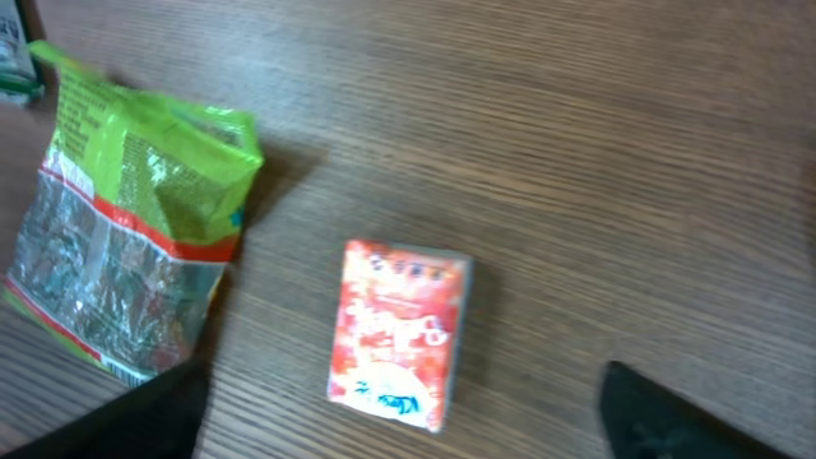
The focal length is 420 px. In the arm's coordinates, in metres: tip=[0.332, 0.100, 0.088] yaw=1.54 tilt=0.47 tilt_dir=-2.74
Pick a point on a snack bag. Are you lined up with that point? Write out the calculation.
Snack bag: at (406, 281)
Going straight down, the gripper lands at: (442, 315)
Error right in the image ~ -0.014 m
Error up in the image ~ 0.014 m
Image right, in the arm's axes = (cos(yaw), sin(yaw)) = (cos(1.54), sin(1.54)) = (0.031, 1.000)
Image up, in the arm's axes = (-sin(yaw), cos(yaw)) = (-1.000, 0.031)
Move = error right * image right + error up * image up = -0.014 * (0.031, 1.000) + 0.014 * (-1.000, 0.031) = (-0.014, -0.014) m
Goal = tip + move = (0.332, 0.100) + (-0.014, -0.014) = (0.318, 0.086) m
Length of the move = sqrt((-0.014)**2 + (-0.014)**2) = 0.01980 m
Lined up (within 0.02 m)? 0.01980 < 0.02, so yes
